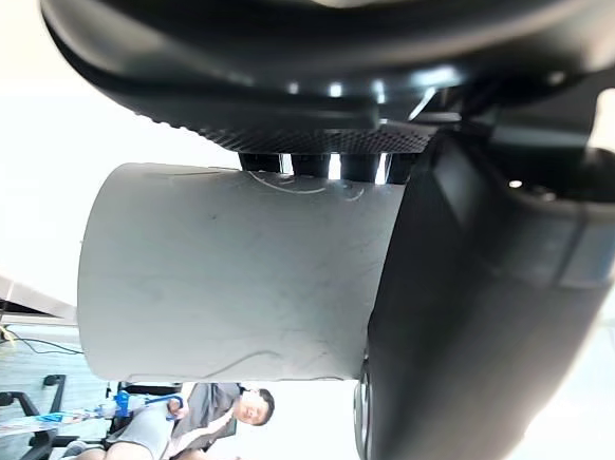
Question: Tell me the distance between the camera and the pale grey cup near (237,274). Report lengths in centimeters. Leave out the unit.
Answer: 8.2

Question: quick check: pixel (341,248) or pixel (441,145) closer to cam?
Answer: pixel (441,145)

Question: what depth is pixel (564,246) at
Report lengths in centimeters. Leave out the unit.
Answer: 3.5

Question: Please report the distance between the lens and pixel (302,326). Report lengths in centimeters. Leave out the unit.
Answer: 8.1

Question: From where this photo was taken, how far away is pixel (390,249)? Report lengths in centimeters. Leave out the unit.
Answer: 6.8

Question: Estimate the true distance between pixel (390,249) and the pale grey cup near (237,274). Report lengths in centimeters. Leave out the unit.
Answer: 4.0

